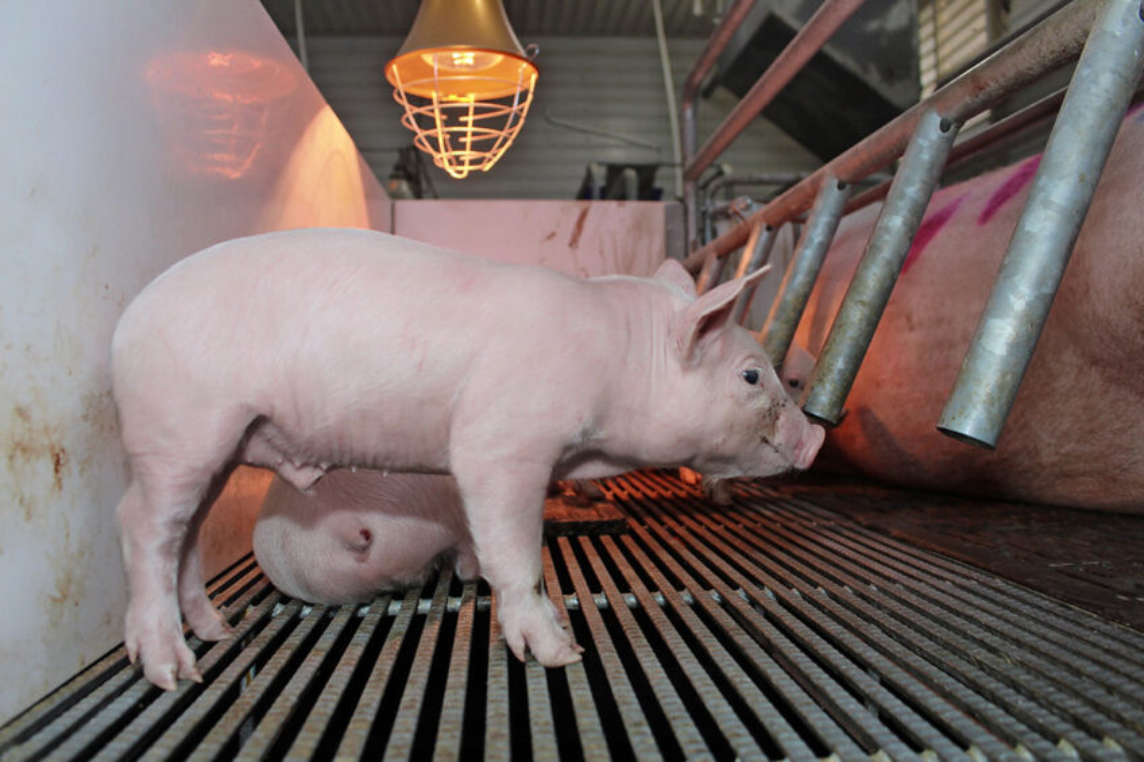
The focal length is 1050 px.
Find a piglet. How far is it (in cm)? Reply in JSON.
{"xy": [420, 402], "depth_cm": 63.8}
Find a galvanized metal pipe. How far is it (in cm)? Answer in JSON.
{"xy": [878, 267], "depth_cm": 80.4}
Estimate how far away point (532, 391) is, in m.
0.62
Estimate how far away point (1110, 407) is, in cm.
88.3
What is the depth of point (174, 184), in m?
0.76
